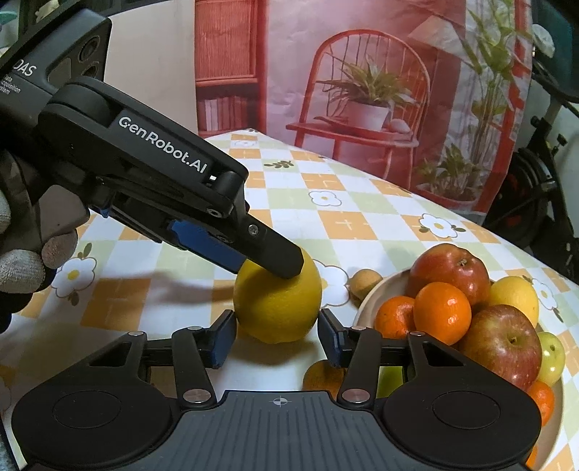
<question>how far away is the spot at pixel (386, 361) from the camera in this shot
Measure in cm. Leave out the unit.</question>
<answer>8.6</answer>
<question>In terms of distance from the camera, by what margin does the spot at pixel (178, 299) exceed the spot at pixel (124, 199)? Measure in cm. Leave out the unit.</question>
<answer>5.6</answer>
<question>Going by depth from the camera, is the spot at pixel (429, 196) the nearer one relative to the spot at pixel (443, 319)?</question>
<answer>nope</answer>
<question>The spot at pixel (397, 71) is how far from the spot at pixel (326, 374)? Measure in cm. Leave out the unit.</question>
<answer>85.7</answer>
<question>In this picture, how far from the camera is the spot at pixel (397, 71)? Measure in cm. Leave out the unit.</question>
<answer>62.5</answer>
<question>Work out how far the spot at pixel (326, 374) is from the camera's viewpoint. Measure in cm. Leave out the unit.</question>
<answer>13.7</answer>
